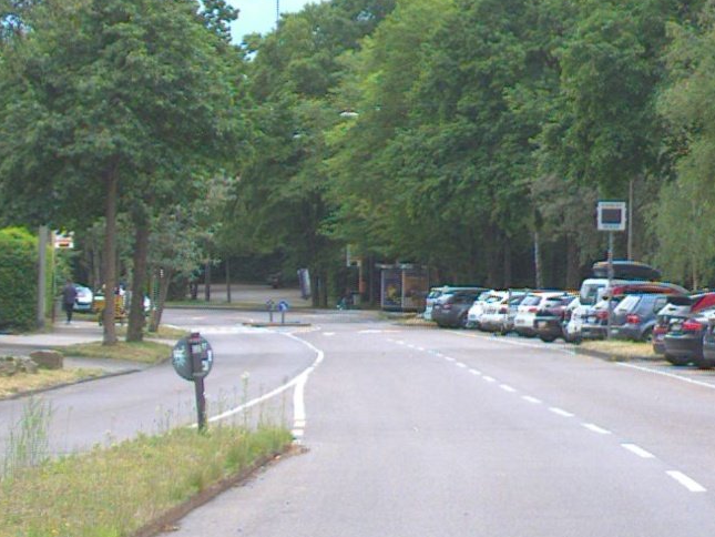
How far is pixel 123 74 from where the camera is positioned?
3124 inches

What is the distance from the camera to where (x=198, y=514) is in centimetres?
2251

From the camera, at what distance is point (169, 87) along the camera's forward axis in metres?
79.8

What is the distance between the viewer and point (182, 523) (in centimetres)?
2153

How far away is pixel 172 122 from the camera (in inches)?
3143
